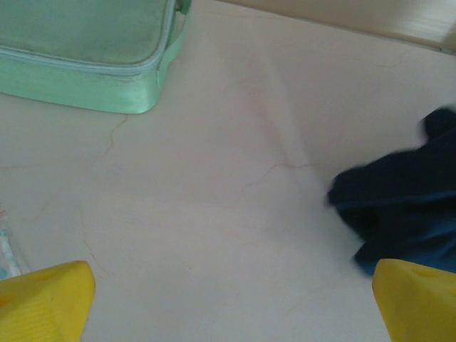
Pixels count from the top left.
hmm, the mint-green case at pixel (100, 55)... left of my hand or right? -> left
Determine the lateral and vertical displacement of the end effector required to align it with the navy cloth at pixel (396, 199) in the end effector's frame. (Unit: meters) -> right by 0.155 meters, down by 0.066 meters
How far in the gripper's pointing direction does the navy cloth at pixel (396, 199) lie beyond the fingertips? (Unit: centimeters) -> 15.5 centimeters
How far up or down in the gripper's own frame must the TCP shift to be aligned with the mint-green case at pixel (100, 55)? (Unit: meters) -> up by 0.054 meters
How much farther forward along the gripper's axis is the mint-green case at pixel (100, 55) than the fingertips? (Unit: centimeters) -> 25.7 centimeters
